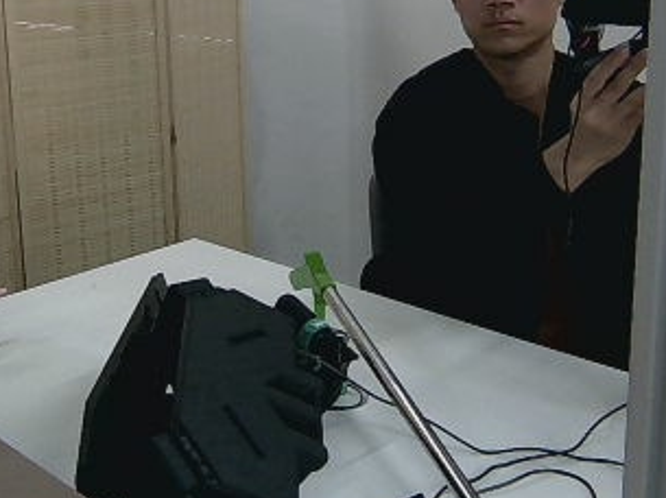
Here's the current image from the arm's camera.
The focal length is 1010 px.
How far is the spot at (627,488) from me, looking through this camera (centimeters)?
The spot at (627,488) sits about 43.9 cm away.
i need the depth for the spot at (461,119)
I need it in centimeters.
About 147.6 cm from the camera.
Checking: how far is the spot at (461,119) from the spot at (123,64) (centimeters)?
My estimate is 106.3 cm.
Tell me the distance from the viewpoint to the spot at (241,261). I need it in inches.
The depth is 64.2 in.
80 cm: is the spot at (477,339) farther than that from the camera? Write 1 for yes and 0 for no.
1
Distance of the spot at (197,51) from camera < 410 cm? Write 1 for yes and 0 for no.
1
